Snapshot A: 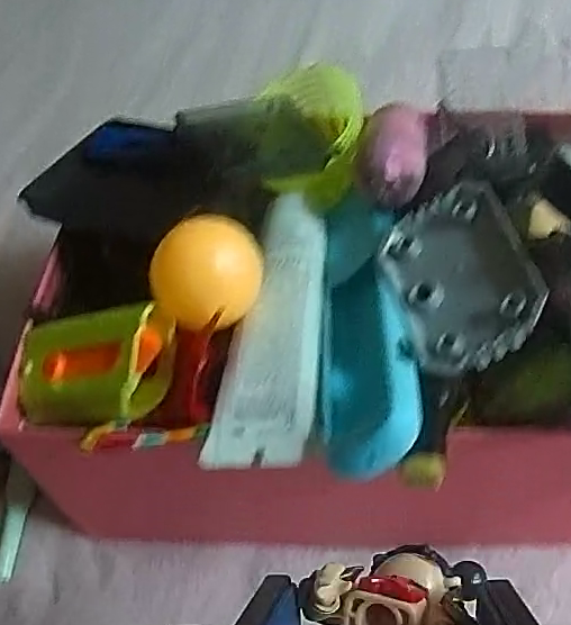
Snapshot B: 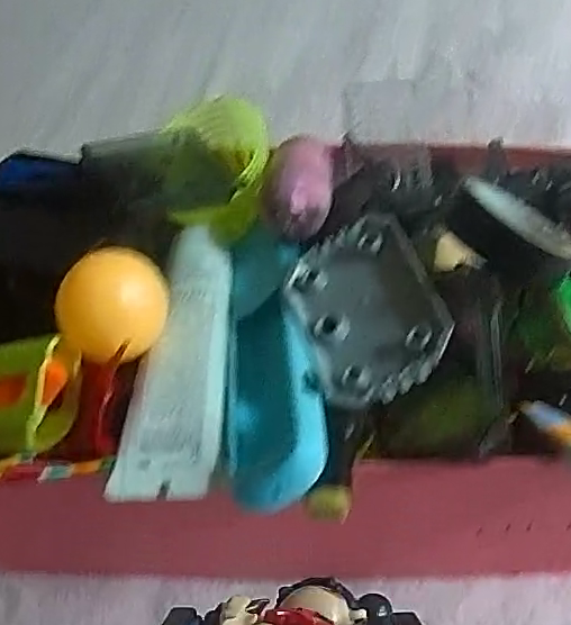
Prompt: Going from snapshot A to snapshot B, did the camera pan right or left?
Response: right

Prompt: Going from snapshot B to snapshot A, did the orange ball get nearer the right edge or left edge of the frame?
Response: right edge

